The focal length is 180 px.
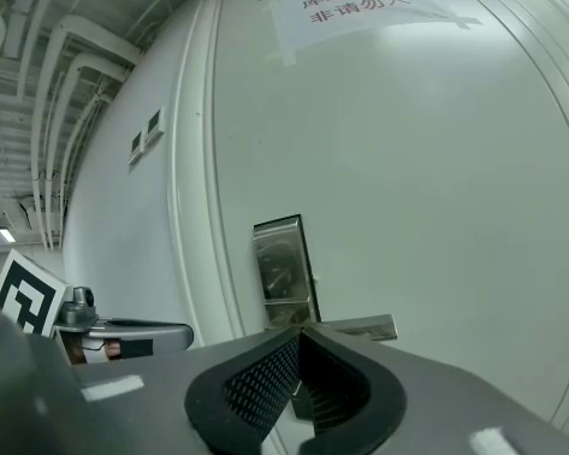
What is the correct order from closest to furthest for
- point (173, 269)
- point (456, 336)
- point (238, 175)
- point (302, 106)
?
point (456, 336)
point (302, 106)
point (238, 175)
point (173, 269)

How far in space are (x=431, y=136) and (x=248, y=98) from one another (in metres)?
0.266

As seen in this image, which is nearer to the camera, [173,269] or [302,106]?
[302,106]

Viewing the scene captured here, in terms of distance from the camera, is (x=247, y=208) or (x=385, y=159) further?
(x=247, y=208)

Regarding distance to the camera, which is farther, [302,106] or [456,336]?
[302,106]

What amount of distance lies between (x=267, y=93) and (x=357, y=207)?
0.722ft

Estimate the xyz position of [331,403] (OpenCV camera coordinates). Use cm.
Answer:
(2.1, 8.6, 6.4)

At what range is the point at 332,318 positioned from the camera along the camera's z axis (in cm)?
19.5

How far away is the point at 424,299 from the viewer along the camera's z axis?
0.153m

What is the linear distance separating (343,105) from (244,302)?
298mm

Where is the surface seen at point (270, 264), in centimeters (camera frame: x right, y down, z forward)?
(-1.9, 4.6, 22.6)

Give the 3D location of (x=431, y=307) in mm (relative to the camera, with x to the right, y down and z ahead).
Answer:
(158, 85, 148)

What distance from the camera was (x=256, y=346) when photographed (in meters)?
0.079

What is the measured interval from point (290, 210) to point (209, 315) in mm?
217

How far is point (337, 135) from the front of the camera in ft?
0.661

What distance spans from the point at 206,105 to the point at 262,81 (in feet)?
0.419

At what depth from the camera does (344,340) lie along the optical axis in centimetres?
8.1

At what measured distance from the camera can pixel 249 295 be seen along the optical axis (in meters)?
0.249

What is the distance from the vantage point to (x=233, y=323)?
10.40 inches

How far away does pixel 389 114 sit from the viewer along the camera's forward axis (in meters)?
0.175

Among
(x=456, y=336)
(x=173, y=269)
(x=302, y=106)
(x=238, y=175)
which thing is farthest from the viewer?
(x=173, y=269)

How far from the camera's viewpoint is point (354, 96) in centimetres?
19.3

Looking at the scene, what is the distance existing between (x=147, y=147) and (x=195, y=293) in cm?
41.4
